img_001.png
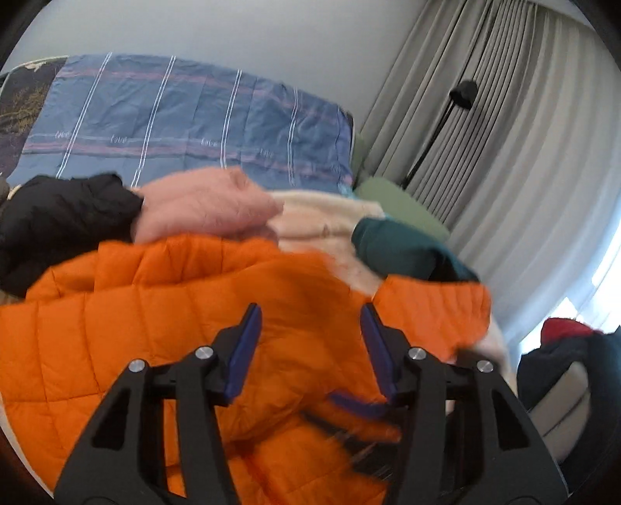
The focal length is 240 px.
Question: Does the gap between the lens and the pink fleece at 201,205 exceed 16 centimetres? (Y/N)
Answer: Y

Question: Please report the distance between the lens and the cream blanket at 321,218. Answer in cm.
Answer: 68.2

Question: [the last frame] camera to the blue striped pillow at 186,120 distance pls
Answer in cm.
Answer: 71.5

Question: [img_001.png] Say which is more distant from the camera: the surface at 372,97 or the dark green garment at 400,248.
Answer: surface at 372,97

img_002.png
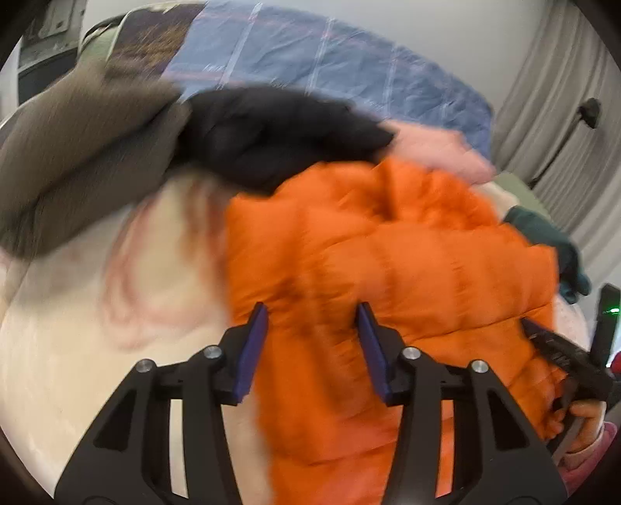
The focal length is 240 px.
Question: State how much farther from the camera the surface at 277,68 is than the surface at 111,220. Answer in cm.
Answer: 51.4

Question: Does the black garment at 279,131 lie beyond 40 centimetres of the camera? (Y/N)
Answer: N

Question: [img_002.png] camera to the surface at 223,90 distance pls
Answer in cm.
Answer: 18.9

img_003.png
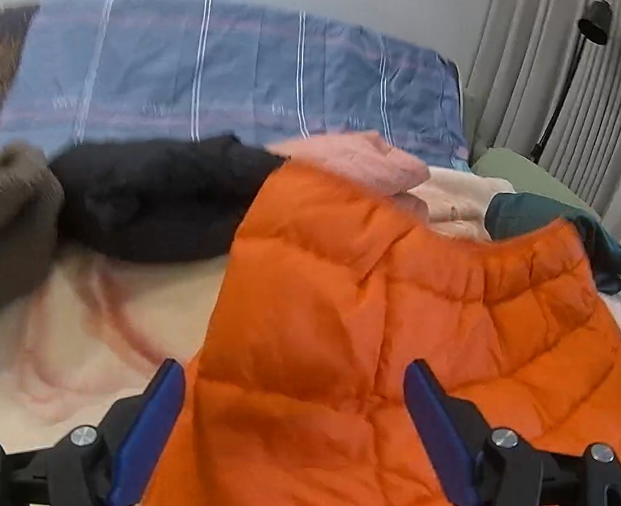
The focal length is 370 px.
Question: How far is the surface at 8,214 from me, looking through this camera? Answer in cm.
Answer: 22.5

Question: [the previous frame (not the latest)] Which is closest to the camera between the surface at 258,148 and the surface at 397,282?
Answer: surface at 397,282

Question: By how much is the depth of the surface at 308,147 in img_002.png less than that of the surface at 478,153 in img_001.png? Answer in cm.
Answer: 67.3

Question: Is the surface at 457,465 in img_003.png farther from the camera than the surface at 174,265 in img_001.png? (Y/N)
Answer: N

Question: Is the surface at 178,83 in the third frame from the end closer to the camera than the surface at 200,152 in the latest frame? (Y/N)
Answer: N

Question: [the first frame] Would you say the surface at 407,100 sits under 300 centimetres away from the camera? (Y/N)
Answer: Y

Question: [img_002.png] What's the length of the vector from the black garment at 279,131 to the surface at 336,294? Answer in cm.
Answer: 15.4

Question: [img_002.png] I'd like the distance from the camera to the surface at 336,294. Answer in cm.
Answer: 11.4

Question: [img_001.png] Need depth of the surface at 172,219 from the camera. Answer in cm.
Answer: 23.7

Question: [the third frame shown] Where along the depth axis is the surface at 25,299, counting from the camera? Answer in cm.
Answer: 25.3

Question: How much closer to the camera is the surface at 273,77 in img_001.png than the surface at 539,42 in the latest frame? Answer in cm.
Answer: 18.5

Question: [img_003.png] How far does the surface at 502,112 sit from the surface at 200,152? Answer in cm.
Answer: 158.3

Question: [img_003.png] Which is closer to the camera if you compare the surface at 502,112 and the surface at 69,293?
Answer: surface at 69,293

